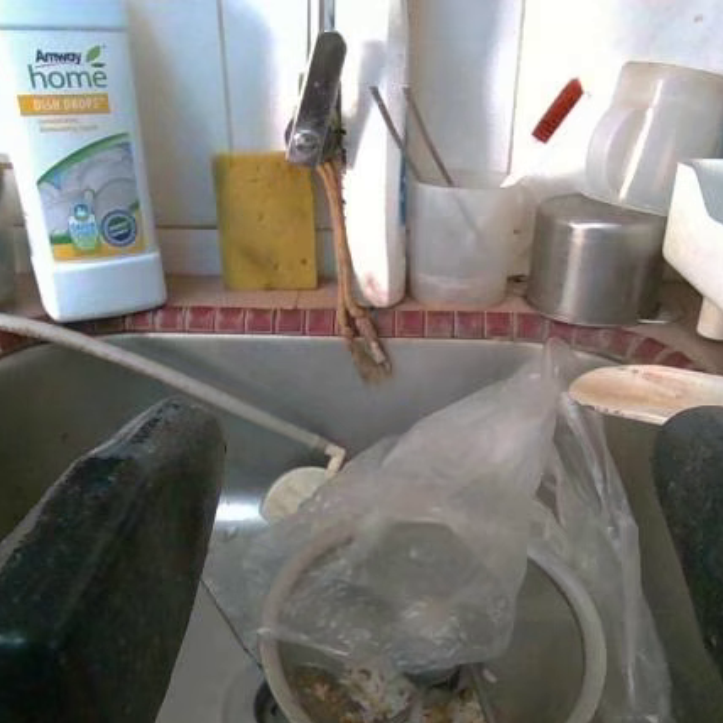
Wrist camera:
Estimate, in the real 3D scene, the distance from the sponge seen at <264, 193> to the white bottle seen at <61, 58>. Answer in centimetres. Leave out the unit. -> 13.4
Width across the sponge, please. Answer in centimetres. Leave out the unit. -> 6.3
which one is more distant the white bottle or the sponge -> sponge
